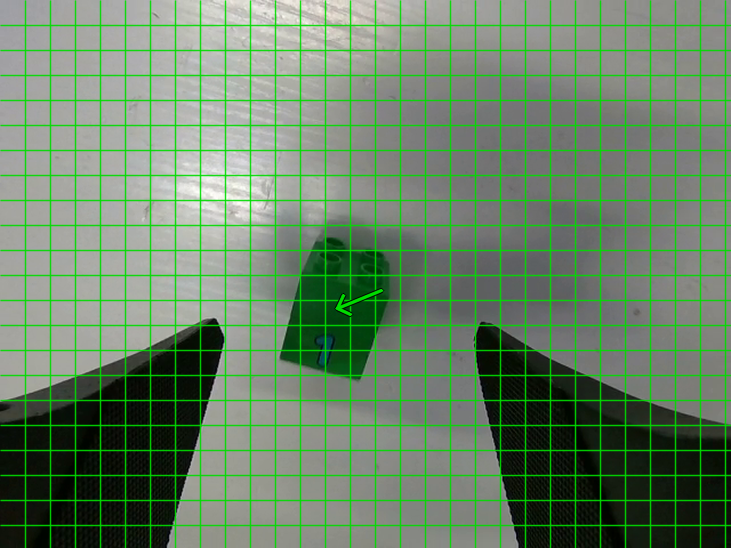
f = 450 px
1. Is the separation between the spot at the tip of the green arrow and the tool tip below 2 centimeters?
yes
